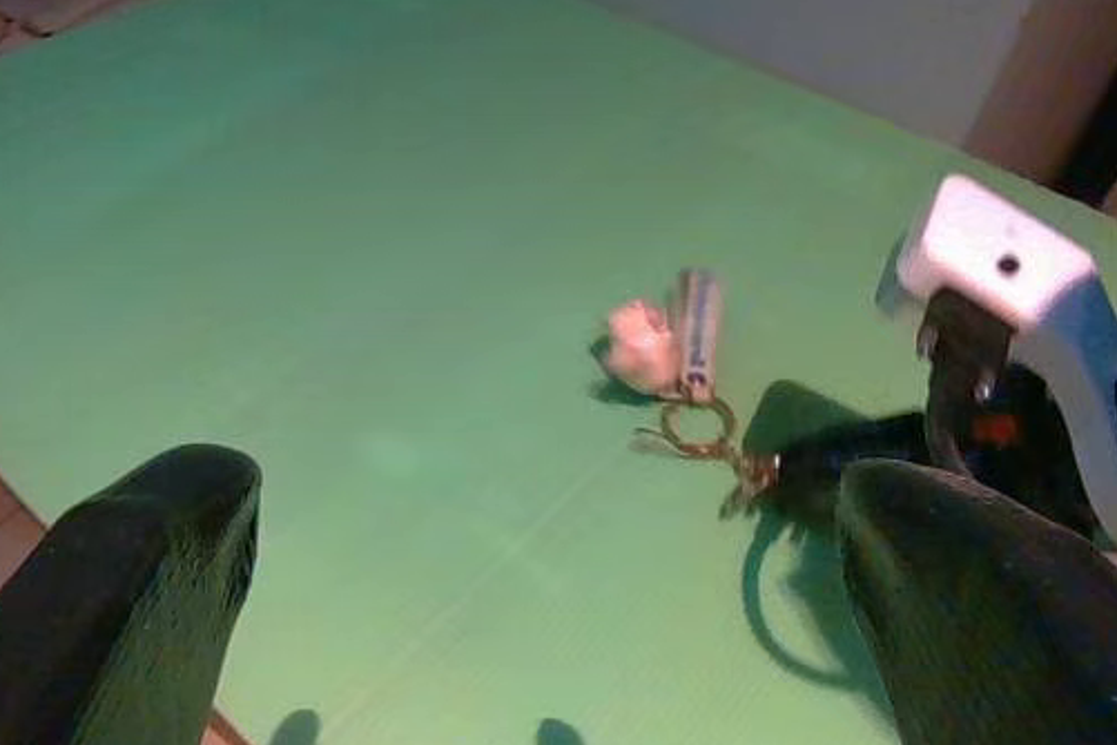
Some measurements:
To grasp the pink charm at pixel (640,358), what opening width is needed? 2.6 cm.
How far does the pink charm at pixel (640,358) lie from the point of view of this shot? 34.8 cm.
